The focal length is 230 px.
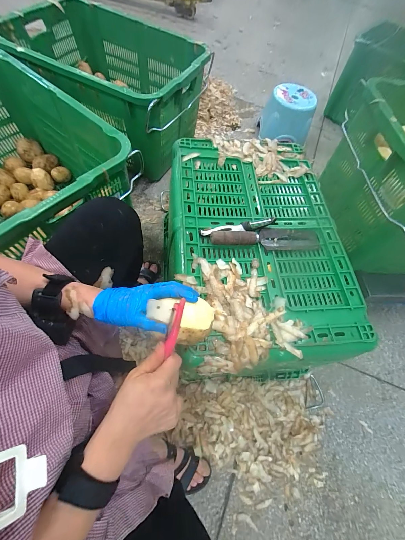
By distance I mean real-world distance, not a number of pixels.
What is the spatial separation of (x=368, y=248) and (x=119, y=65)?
47.94 inches

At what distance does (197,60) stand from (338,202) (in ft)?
2.17

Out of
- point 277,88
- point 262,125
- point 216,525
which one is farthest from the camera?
point 262,125

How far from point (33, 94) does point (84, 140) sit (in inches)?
7.74

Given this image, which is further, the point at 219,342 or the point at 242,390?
the point at 242,390

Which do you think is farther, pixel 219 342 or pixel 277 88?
pixel 277 88

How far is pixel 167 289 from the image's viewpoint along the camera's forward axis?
0.34 meters

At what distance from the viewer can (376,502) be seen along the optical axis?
56.8cm

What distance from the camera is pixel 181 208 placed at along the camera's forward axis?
0.52 meters

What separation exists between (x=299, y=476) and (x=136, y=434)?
22.78 inches

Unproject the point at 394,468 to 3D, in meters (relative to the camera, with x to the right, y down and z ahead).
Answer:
(0.526, 0.543, 0.598)

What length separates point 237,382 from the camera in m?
0.64

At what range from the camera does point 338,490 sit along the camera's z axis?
578mm

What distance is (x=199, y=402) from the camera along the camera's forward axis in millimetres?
616

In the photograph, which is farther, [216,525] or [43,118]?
[43,118]

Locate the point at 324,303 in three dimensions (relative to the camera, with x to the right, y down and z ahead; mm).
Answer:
(245, 67, 446)

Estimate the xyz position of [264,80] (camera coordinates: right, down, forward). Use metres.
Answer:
(0.375, -1.125, 1.356)

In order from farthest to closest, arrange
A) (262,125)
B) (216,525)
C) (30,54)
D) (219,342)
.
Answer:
(262,125), (30,54), (216,525), (219,342)

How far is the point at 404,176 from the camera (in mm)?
476

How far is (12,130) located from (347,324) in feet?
3.87

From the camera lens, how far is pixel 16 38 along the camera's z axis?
0.75m

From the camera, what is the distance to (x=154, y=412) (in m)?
0.28

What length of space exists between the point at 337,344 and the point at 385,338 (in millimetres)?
525
